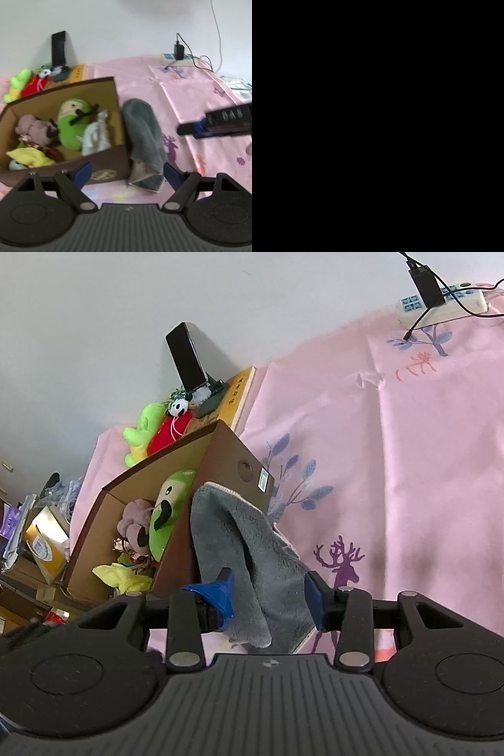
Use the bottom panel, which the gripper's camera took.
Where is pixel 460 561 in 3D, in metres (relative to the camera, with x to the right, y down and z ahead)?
(0.154, 0.043, 0.171)

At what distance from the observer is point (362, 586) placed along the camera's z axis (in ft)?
0.710

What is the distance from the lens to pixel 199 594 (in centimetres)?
10.6

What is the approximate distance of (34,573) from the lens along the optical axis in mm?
895

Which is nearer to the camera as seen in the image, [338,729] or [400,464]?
[338,729]

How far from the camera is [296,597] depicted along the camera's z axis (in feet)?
0.673

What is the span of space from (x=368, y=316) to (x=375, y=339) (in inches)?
4.36

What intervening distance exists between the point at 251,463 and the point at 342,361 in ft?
0.849

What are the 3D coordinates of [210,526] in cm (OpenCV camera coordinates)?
(-3.3, 1.8, 22.8)

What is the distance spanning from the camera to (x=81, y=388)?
0.748 m

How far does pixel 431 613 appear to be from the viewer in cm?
7.7

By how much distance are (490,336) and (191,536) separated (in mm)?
450

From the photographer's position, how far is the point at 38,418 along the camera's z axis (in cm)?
88.8

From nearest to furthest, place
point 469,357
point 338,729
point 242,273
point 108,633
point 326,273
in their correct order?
point 338,729
point 108,633
point 469,357
point 326,273
point 242,273

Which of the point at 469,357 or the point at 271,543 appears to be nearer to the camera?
the point at 271,543

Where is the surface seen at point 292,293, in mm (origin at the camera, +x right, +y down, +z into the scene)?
(71, -416, 457)

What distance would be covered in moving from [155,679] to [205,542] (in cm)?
17.3

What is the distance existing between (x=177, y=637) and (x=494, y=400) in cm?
33.6

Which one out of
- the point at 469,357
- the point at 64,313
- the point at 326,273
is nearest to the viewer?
the point at 469,357

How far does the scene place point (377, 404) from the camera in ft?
1.034

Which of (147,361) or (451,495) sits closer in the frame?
(451,495)

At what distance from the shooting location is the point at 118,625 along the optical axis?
7.3 cm

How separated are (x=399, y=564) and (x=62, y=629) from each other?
0.222 m
